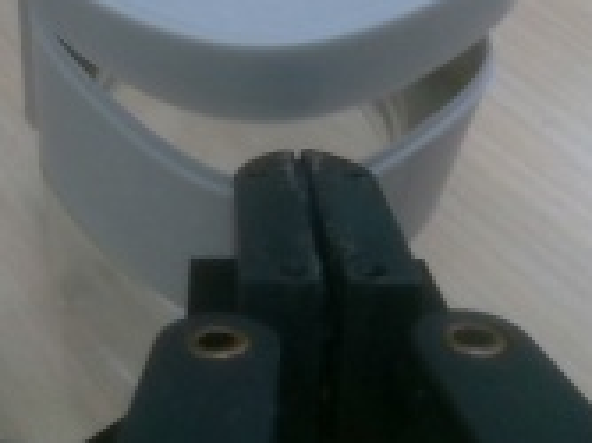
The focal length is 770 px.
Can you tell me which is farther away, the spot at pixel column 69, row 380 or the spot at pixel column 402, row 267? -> spot at pixel column 69, row 380
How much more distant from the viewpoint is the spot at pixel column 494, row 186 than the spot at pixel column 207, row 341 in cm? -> 19.2
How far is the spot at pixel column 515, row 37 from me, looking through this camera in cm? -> 32.7
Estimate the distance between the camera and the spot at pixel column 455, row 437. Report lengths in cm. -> 6.5
